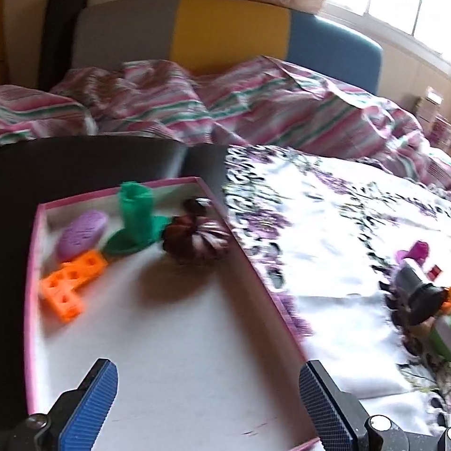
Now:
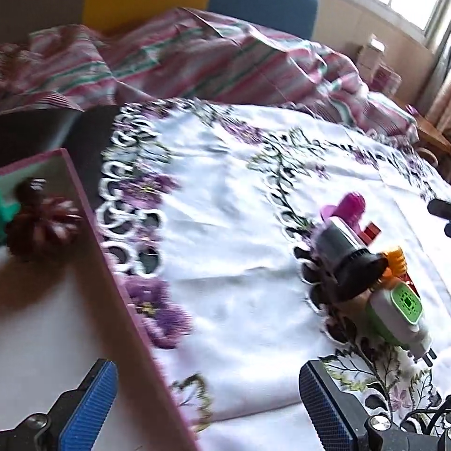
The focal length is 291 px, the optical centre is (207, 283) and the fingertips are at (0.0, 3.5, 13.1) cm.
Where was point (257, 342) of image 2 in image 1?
[355, 347]
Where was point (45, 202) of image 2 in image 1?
[200, 218]
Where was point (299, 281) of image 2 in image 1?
[382, 307]
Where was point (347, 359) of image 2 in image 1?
[416, 368]
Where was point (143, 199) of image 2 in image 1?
[264, 231]
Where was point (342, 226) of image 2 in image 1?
[415, 265]
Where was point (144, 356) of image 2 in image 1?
[282, 348]
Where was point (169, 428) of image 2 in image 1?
[297, 404]
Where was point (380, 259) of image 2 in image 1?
[442, 291]
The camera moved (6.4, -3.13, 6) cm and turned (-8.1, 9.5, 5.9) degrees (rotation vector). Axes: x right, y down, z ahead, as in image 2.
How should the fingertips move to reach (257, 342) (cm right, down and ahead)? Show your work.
Same point in image 1: (355, 347)
Lens distortion: too large to triangulate
Depth ≈ 20.8 cm
Right of the camera = (x - centre x) * depth / focal length = (257 - 207) * 20.8 / 291 = 3.6 cm
Down from the camera = (y - centre y) * depth / focal length = (342 - 283) * 20.8 / 291 = 4.2 cm
Offset = (right, down, depth) - fingertips = (3.6, 4.2, 20.8) - (0.0, 3.5, 13.1) = (3.6, 0.7, 7.7) cm
Between the fingers? no
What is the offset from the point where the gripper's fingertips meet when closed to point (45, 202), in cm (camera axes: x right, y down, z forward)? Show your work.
Same point in image 1: (200, 218)
Lens distortion: too large to triangulate
Depth ≈ 18.6 cm
Right of the camera ≈ -12.1 cm
Down from the camera ≈ -6.0 cm
Offset = (right, down, depth) - fingertips = (-12.1, -6.0, 18.6) - (0.0, 3.5, 13.1) = (-12.1, -9.5, 5.5) cm
Between the fingers? no
